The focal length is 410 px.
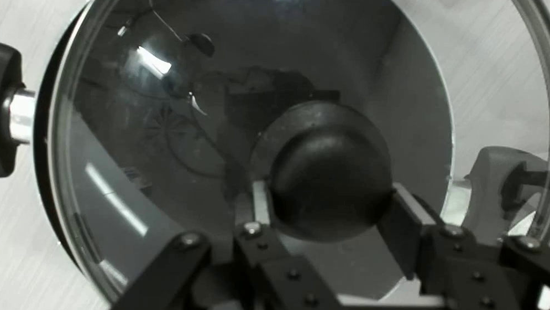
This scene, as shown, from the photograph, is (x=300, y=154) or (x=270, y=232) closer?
(x=270, y=232)

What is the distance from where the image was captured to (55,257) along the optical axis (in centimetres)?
37.9

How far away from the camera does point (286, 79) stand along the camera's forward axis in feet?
0.724

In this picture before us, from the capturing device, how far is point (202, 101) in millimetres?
219

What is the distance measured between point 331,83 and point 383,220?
0.086 metres

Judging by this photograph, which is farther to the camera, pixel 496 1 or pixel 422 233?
pixel 496 1

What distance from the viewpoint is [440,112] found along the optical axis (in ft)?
0.726

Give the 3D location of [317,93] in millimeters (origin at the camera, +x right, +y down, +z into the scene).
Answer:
(22, -33, 221)

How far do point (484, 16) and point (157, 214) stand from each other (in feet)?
0.948

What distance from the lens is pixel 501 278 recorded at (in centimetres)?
10.0

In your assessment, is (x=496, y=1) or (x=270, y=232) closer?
(x=270, y=232)

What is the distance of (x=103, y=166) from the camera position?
21.8cm

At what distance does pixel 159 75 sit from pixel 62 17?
0.554 ft

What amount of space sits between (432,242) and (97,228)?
0.175 m

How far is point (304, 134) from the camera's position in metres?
0.161

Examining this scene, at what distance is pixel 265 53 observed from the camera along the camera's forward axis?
8.62 inches

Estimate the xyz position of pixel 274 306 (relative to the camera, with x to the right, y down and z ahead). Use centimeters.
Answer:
(0.0, 3.5, 9.4)

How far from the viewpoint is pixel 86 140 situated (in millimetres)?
215

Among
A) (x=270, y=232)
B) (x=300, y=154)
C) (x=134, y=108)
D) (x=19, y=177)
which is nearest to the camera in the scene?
(x=270, y=232)

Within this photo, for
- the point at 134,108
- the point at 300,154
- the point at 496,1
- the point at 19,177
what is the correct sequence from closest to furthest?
the point at 300,154 < the point at 134,108 < the point at 496,1 < the point at 19,177

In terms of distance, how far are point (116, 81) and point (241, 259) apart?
14.0 centimetres

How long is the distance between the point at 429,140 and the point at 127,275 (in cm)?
18.2

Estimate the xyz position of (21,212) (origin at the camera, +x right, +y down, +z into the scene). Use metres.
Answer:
(-0.238, 0.054, 0.366)
